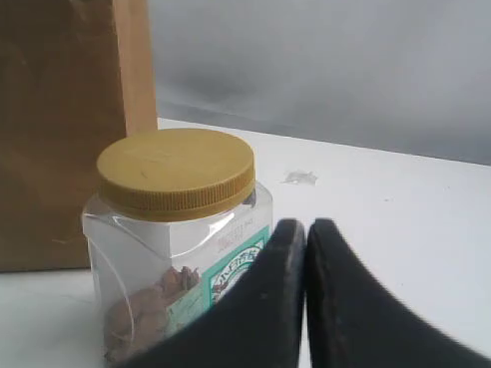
The bag at 54,93 left of the gripper? Reply YES or NO. -> YES.
Along the approach direction, how far must the gripper still advance to reach the bag at 54,93? In cm, please. Answer in a sentence. -> The gripper's remaining advance to be level with the bag at 54,93 is 27.2 cm.
Project the fingertip-to-jar at 169,233 vector onto the approach axis: how long is it? In cm, please. Answer in a sentence. -> The approach depth from the fingertips to the jar at 169,233 is about 13.9 cm.
State the lateral offset of the jar at 169,233 with respect to the gripper tips. In cm, please. Answer in a sentence. -> Measured left/right from the fingertips, the jar at 169,233 sits 7.2 cm left.
